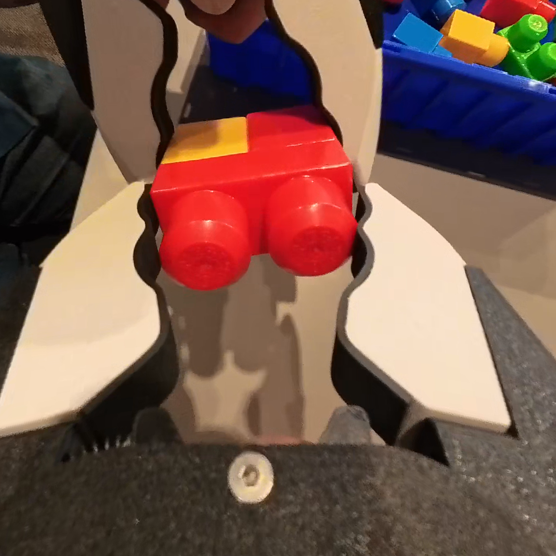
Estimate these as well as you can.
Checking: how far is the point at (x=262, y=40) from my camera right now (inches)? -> 10.2 inches
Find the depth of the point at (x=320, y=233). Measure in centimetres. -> 10.6 centimetres
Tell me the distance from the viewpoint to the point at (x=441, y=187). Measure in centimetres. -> 33.9 centimetres
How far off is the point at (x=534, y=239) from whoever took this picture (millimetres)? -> 345 millimetres
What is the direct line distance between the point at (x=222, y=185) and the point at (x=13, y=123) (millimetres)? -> 459 millimetres
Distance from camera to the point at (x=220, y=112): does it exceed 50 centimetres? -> no
